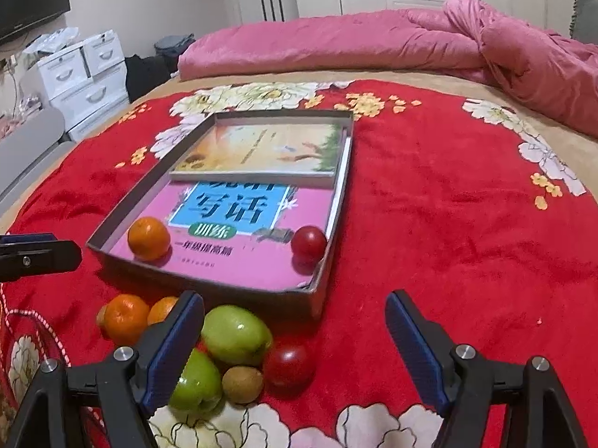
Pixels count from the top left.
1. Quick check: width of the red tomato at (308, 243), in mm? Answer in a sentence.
The width of the red tomato at (308, 243) is 26mm.
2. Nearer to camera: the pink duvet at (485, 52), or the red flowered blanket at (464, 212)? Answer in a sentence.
Between the pink duvet at (485, 52) and the red flowered blanket at (464, 212), the one more in the foreground is the red flowered blanket.
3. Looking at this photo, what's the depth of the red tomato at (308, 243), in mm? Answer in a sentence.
The range from the camera to the red tomato at (308, 243) is 210mm.
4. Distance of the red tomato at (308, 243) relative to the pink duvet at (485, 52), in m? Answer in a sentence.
A string stretched from the pink duvet at (485, 52) to the red tomato at (308, 243) would measure 0.642m.
